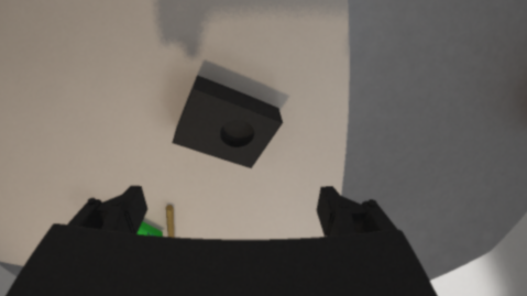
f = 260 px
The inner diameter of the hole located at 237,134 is 26 mm.
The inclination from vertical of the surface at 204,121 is 90°.
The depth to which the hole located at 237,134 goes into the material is 7 mm.
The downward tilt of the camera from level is 49°.
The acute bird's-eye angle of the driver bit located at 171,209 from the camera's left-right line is 76°.
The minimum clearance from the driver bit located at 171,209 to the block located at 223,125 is 105 mm.
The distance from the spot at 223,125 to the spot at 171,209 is 133 mm.
